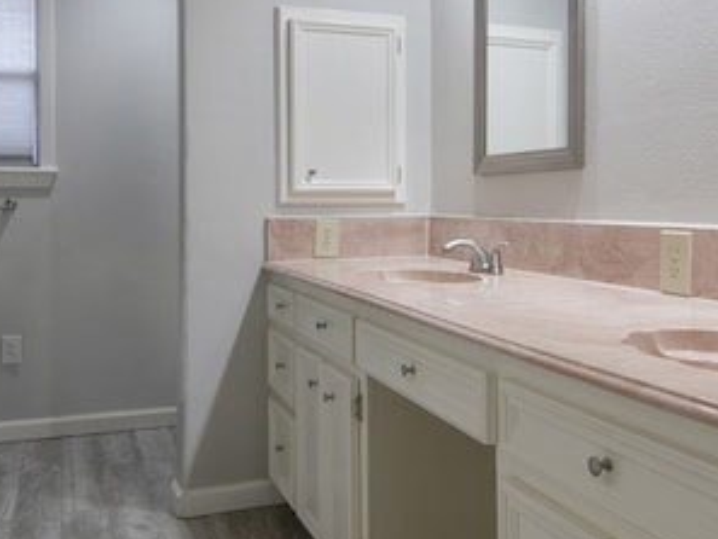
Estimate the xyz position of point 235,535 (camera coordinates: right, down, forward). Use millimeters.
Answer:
(-383, 814, 2309)

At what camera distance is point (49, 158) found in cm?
310

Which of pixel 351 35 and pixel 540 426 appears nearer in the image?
pixel 540 426

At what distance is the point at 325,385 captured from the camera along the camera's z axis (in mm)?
1953

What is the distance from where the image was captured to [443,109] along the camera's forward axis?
101 inches

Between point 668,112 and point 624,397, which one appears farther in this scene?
point 668,112

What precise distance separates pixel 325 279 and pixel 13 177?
178 centimetres

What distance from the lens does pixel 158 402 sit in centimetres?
338

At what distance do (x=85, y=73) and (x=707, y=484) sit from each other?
9.94ft

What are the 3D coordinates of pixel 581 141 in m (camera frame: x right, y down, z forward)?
(0.57, -0.33, 1.86)

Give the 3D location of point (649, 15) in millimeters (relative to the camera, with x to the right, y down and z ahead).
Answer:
(662, -583, 1633)

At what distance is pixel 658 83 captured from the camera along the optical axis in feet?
5.30

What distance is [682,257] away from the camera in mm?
1531

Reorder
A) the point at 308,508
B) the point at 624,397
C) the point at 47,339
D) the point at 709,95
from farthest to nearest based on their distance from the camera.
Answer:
the point at 47,339 > the point at 308,508 > the point at 709,95 > the point at 624,397

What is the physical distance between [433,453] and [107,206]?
2.09m

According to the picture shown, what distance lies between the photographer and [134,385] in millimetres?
3333

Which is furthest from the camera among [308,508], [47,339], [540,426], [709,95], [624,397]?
[47,339]

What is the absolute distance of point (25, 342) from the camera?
124 inches

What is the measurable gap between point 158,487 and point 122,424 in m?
0.73

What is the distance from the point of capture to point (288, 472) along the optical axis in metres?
2.31

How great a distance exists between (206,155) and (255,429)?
37.2 inches

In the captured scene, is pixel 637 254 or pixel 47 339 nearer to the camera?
pixel 637 254

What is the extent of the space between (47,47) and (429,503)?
97.9 inches
